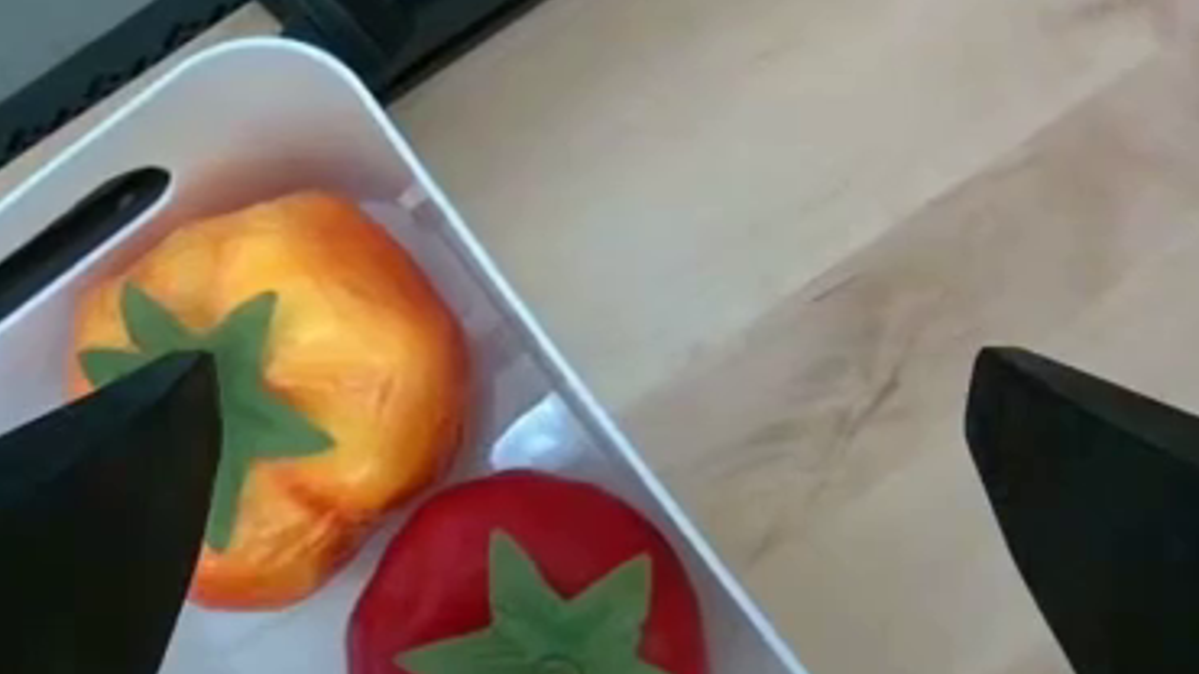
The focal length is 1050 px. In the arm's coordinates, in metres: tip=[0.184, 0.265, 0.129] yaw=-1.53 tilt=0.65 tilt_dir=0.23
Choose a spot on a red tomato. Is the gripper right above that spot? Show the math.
Red tomato: pixel (571, 523)
Where the gripper would land: (632, 472)
Error right in the picture: about -0.009 m
Error up in the picture: about -0.012 m
Picture right, in the arm's axes = (cos(yaw), sin(yaw)) = (cos(-1.53), sin(-1.53)) = (0.041, -0.999)
Picture up, in the arm's axes = (-sin(yaw), cos(yaw)) = (0.999, 0.041)
Move = error right * picture right + error up * picture up = -0.009 * (0.041, -0.999) + (-0.012) * (0.999, 0.041) = (-0.012, 0.008) m
Goal = tip + move = (0.184, 0.265) + (-0.012, 0.008) = (0.172, 0.273) m
Length of the move = sqrt((-0.012)^2 + 0.008^2) = 0.014 m
Lined up (within 0.02 m)? 0.014 < 0.02, so yes
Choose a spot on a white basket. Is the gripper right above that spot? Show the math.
White basket: pixel (254, 124)
Where the gripper would land: (632, 472)
Error right in the picture: about -0.067 m
Error up in the picture: about 0.061 m
Picture right, in the arm's axes = (cos(yaw), sin(yaw)) = (cos(-1.53), sin(-1.53)) = (0.041, -0.999)
Picture up, in the arm's axes = (-sin(yaw), cos(yaw)) = (0.999, 0.041)
Move = error right * picture right + error up * picture up = -0.067 * (0.041, -0.999) + 0.061 * (0.999, 0.041) = (0.058, 0.069) m
Goal = tip + move = (0.184, 0.265) + (0.058, 0.069) = (0.242, 0.334) m
Length of the move = sqrt(0.058^2 + 0.069^2) = 0.090 m
Lined up (within 0.02 m)? 0.090 >= 0.02, so no
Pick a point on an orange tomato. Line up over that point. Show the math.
Orange tomato: pixel (364, 367)
Where the gripper would land: (632, 472)
Error right in the picture: about -0.044 m
Error up in the picture: about 0.015 m
Picture right, in the arm's axes = (cos(yaw), sin(yaw)) = (cos(-1.53), sin(-1.53)) = (0.041, -0.999)
Picture up, in the arm's axes = (-sin(yaw), cos(yaw)) = (0.999, 0.041)
Move = error right * picture right + error up * picture up = -0.044 * (0.041, -0.999) + 0.015 * (0.999, 0.041) = (0.013, 0.045) m
Goal = tip + move = (0.184, 0.265) + (0.013, 0.045) = (0.197, 0.310) m
Length of the move = sqrt(0.013^2 + 0.045^2) = 0.047 m
Lined up already (within 0.02 m)? 0.047 >= 0.02, so no
